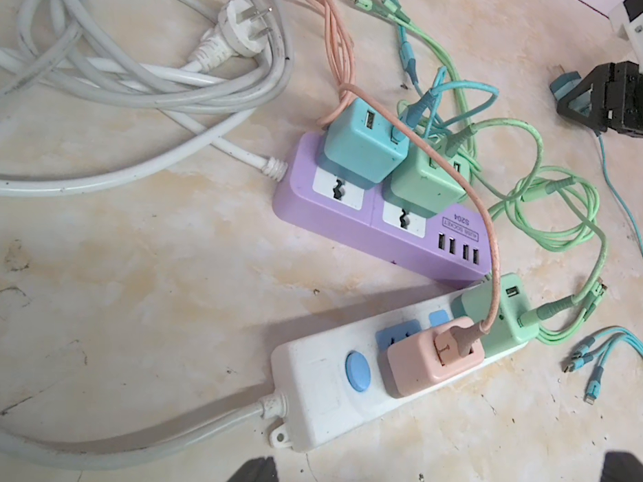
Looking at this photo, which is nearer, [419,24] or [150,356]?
[150,356]

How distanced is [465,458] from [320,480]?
10.2 centimetres

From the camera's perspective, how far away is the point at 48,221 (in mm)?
264

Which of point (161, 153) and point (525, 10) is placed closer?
point (161, 153)

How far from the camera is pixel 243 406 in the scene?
26.4cm

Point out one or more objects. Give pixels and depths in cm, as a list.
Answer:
- power strip [320,392]: 24.8 cm

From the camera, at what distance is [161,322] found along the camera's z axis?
265 mm

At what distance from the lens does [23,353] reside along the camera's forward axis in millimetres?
242

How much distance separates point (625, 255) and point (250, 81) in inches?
17.05

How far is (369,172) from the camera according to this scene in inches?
11.29

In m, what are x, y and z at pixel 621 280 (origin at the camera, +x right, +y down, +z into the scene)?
(0.326, 0.041, 0.443)

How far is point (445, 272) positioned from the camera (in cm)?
32.6

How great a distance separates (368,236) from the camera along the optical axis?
0.306 m

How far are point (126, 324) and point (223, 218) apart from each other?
2.89 inches

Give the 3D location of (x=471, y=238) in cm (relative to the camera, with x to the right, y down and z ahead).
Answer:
(11.3, -0.2, 32.9)

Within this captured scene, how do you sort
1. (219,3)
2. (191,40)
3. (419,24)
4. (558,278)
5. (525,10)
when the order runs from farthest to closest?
(525,10) > (419,24) > (558,278) > (219,3) > (191,40)

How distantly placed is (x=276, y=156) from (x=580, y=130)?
41.0 cm

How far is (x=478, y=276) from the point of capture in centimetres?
32.3
